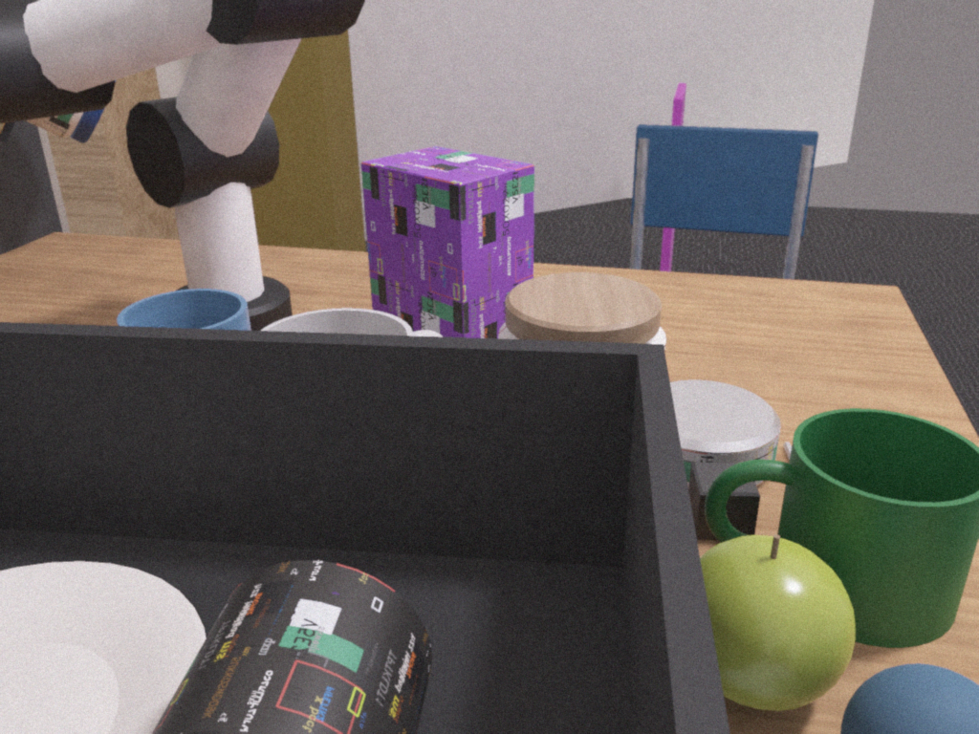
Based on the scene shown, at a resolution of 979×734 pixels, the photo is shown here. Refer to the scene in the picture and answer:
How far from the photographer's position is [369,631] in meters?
0.284

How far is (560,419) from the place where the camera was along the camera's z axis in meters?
0.391

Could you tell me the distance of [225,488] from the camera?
1.412 feet

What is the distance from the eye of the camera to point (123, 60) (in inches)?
21.08

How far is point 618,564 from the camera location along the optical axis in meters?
0.423

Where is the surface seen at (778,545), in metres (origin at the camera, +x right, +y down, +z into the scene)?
(0.112, 0.069, 0.331)

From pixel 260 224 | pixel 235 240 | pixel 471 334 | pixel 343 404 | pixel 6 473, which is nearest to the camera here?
pixel 343 404

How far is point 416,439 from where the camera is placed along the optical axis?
0.405 meters

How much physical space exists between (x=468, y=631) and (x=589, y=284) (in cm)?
18.2

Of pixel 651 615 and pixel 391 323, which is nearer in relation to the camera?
pixel 651 615

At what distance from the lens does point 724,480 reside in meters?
0.395

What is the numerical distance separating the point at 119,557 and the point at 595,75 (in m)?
4.288

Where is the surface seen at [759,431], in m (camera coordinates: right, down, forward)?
(0.152, 0.036, 0.479)

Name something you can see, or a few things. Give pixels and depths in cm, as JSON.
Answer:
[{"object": "mug", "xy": [869, 533], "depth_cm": 35.7}]

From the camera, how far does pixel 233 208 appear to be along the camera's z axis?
0.640 meters

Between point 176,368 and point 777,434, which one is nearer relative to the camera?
point 176,368

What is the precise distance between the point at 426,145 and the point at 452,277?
12.156ft

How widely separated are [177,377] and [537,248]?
11.863ft
